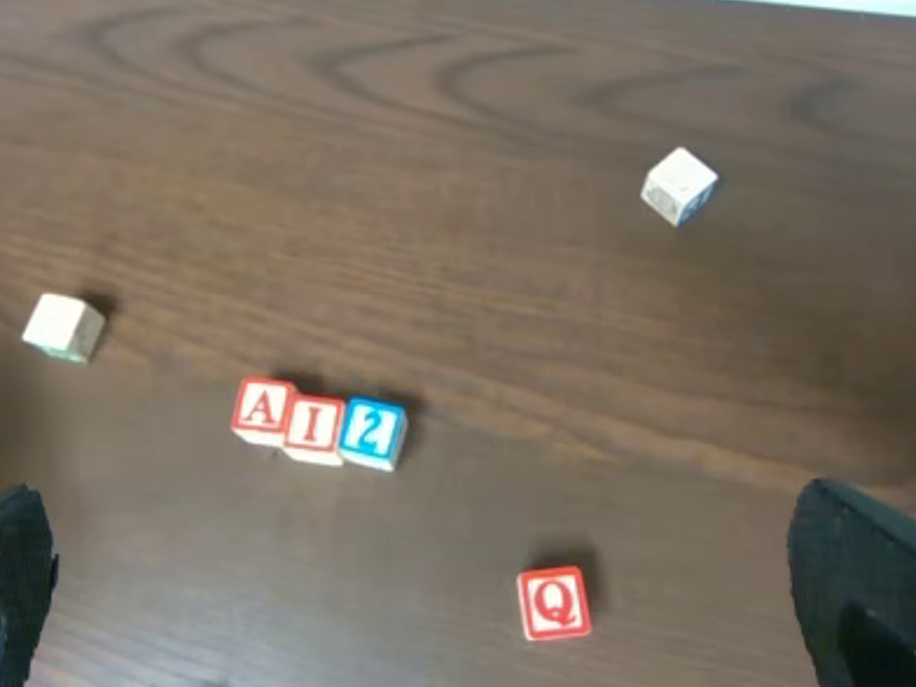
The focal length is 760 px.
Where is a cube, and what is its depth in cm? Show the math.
Pixel: (683, 181)
Edge pixels: (655, 208), (702, 162)
Apparent size = √((702 − 655)² + (208 − 162)²) = 66 px
Actual size ≈ 3.8 cm
Depth = focal length × actual size / apparent size = 760 × 3.8 / 66 = 43.8 cm
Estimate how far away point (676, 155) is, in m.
0.465
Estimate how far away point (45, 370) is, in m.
0.476
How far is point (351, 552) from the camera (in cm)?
41.0
